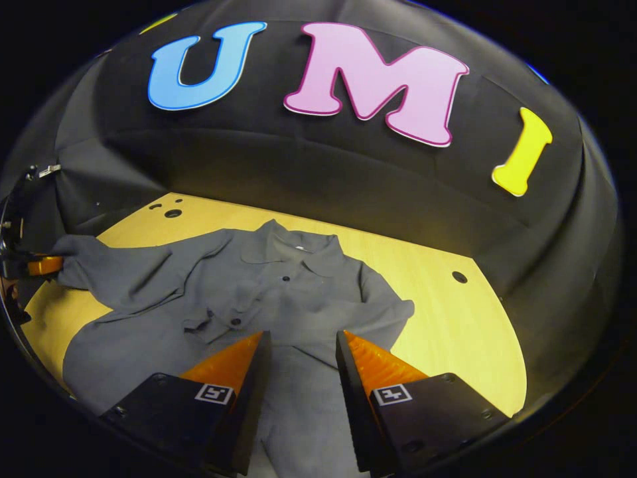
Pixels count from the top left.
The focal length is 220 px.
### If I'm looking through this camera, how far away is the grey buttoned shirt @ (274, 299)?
Looks like 32.4 cm.

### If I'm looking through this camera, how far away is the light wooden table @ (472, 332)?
Looks like 33.0 cm.

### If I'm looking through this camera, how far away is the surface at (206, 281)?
Looks like 33.5 cm.

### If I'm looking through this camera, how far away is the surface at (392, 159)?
Looks like 42.7 cm.

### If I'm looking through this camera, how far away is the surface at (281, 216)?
Looks like 59.6 cm.

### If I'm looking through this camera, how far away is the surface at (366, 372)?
Looks like 8.6 cm.

